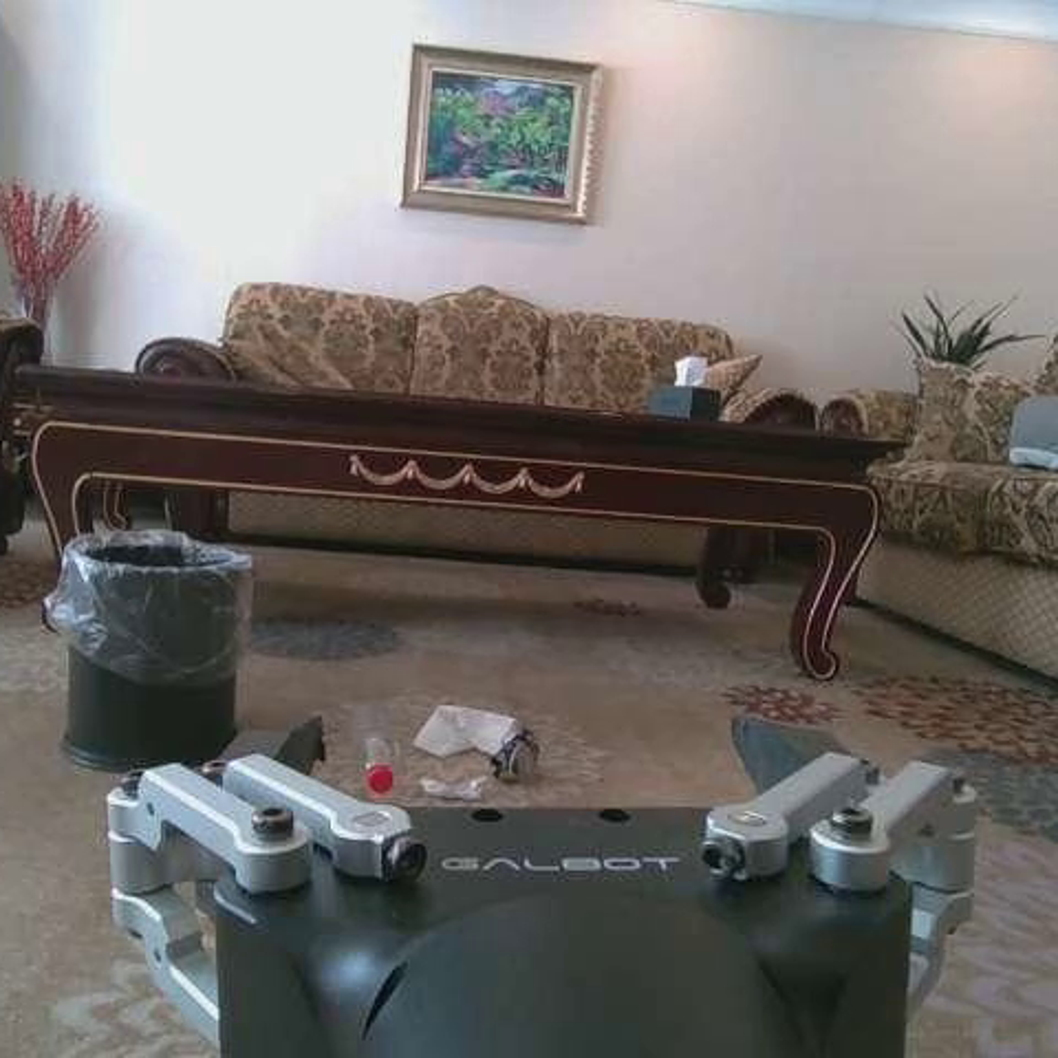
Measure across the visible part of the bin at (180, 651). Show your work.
Actual size ≈ 21.1 cm
Endpoints: (69, 651), (243, 651)
Apparent size = 243 - 69 = 174 px
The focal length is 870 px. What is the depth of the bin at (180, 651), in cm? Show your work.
Distance from the camera = focal length * actual size / apparent size = 870 * 21.1 / 174 = 105.5 cm
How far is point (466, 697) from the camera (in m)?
1.463
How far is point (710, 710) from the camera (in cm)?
149.7
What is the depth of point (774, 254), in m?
3.675
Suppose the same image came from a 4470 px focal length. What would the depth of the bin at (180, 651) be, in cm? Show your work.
Distance from the camera = focal length * actual size / apparent size = 4470 * 21.1 / 174 = 542.1 cm
